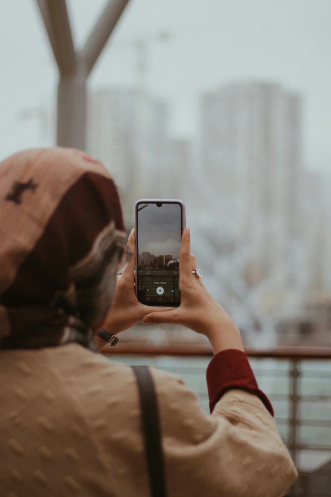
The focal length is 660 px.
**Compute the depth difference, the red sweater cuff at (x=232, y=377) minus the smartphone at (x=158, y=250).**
-18.9 centimetres

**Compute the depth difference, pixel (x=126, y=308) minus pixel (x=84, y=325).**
25.0 centimetres

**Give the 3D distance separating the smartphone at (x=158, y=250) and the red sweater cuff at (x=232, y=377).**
26.8 centimetres

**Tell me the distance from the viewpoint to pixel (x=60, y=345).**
74.9 centimetres

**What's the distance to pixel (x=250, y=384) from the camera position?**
85.1 centimetres

